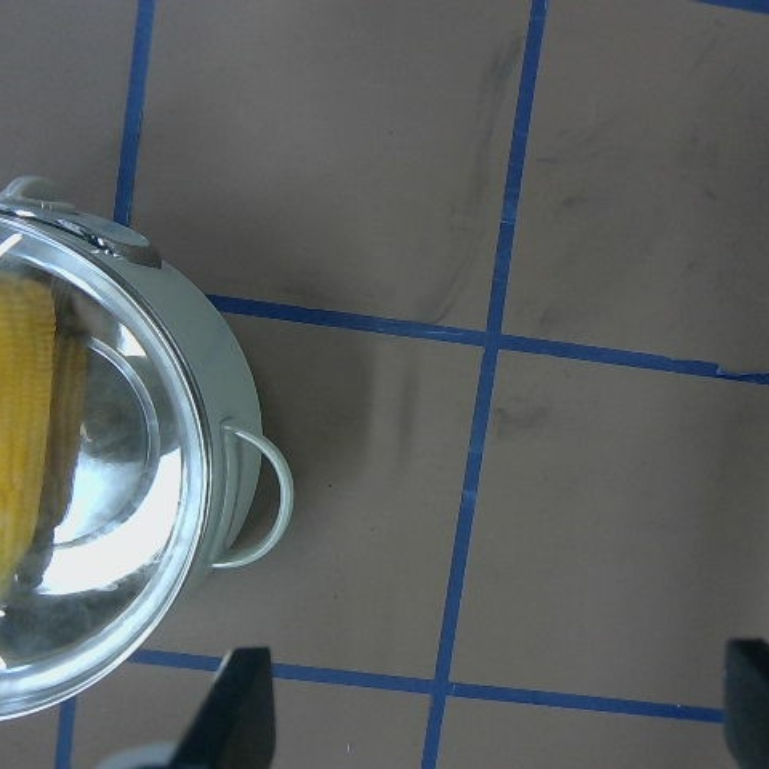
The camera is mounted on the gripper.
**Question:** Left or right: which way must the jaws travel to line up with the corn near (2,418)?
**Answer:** left

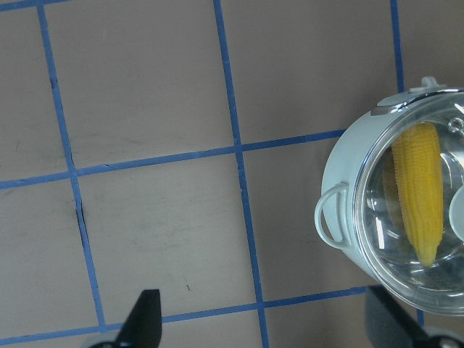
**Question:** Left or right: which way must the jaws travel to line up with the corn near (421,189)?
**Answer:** right

